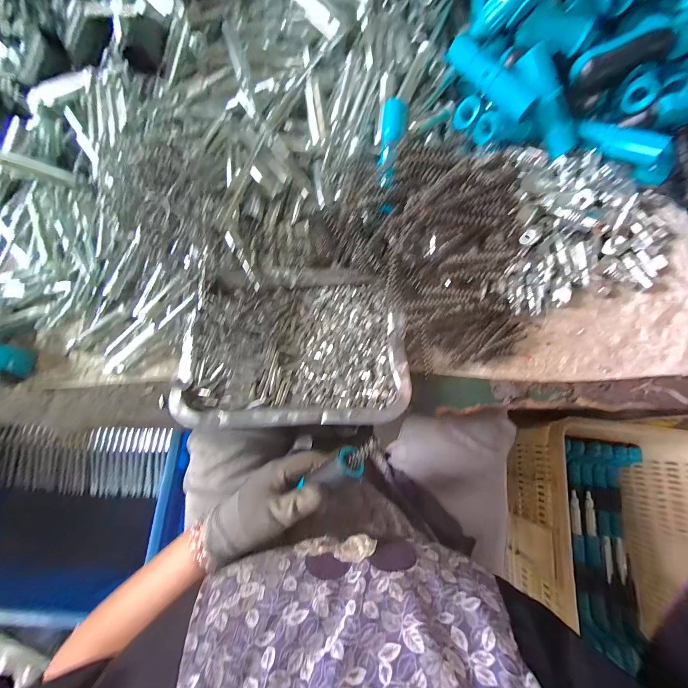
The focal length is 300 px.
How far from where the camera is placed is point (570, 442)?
784 mm

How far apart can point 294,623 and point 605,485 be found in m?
0.973

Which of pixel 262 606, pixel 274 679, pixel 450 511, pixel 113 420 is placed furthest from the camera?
pixel 450 511

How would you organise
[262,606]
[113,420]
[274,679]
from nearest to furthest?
[274,679]
[262,606]
[113,420]

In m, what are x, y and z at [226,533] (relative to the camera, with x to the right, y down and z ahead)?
(-0.113, 0.183, 0.290)

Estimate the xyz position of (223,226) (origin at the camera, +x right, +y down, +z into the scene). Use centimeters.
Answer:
(-14.6, -14.2, 36.6)

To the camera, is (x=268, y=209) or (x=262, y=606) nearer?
(x=262, y=606)

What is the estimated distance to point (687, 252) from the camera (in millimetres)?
398

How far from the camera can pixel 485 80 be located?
0.357 meters

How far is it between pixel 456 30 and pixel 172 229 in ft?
1.401

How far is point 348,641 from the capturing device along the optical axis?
20.4 cm

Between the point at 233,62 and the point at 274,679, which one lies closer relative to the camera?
the point at 274,679

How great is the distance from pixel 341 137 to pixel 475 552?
55.8 centimetres

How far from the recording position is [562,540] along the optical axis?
561 millimetres

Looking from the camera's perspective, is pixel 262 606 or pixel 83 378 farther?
pixel 83 378

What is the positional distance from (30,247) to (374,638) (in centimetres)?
54.0

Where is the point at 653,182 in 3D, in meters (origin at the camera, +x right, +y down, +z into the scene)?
(0.403, -0.211, 0.393)

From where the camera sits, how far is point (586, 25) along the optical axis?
34.5 cm

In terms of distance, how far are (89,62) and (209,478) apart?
1.775 ft

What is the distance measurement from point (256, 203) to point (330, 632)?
44.0cm

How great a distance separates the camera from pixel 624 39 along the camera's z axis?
347mm

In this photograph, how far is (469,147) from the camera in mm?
383

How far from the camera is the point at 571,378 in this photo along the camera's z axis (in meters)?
0.355
